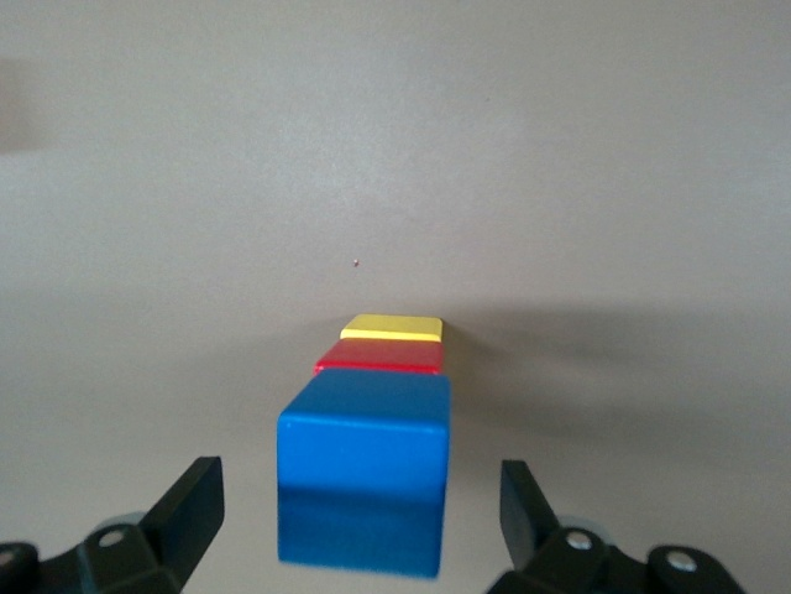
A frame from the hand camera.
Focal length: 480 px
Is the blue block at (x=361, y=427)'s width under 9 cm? Yep
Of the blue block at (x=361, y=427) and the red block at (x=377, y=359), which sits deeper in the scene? It's the red block.
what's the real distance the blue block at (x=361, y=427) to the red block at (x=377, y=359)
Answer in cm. approx 5.1 cm
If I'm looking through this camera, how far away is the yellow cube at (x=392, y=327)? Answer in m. 0.248 m, roughly.
